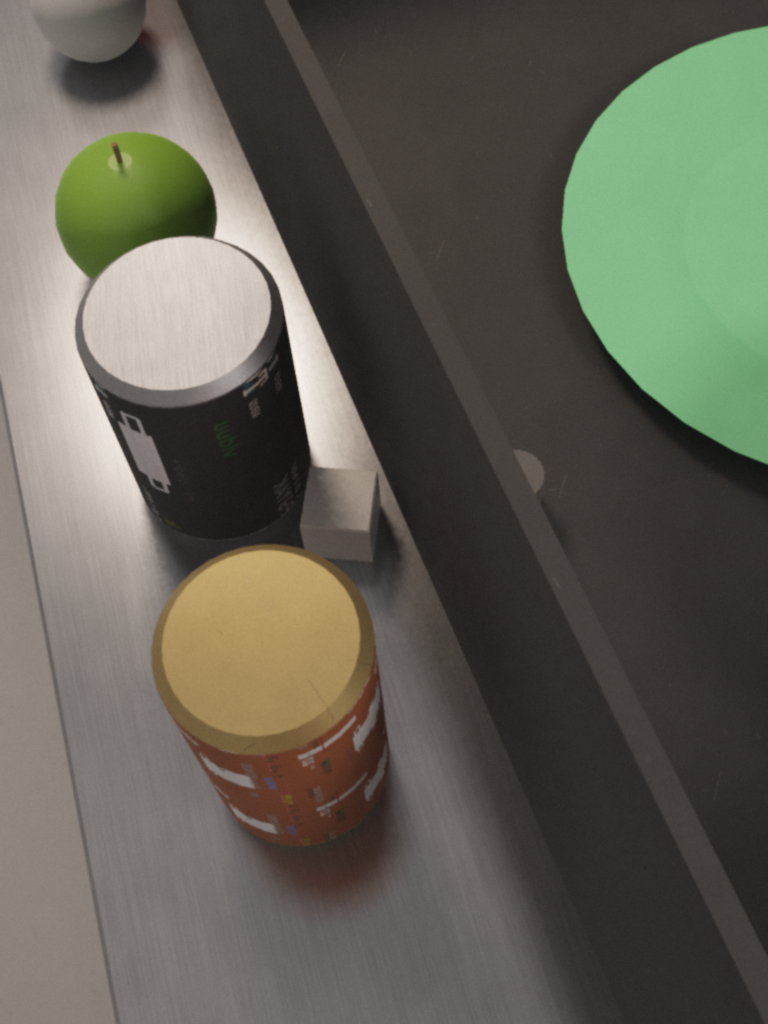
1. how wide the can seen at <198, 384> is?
The physical width of the can seen at <198, 384> comes out to 7.2 centimetres.
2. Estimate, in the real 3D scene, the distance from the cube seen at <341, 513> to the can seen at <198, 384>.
The real-world distance between the cube seen at <341, 513> and the can seen at <198, 384> is approximately 9.3 centimetres.
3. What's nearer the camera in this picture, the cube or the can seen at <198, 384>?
For the cube versus the can seen at <198, 384>, closer to the camera is the can.
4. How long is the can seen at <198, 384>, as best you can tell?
The longest visible dimension of the can seen at <198, 384> is 12.5 centimetres.
